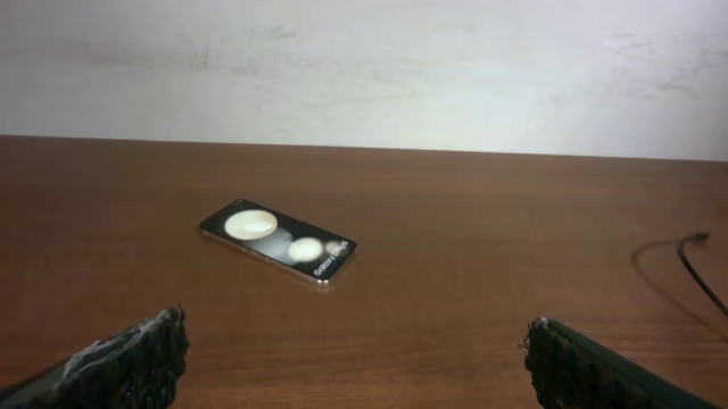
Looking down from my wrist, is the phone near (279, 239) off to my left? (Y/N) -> Y
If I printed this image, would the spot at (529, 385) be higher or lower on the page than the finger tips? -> lower
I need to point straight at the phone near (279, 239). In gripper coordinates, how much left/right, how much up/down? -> left by 3.6 inches, down by 5.3 inches
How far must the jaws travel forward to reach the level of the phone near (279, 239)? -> ~10.6 inches
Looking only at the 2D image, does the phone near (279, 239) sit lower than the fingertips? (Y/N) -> N
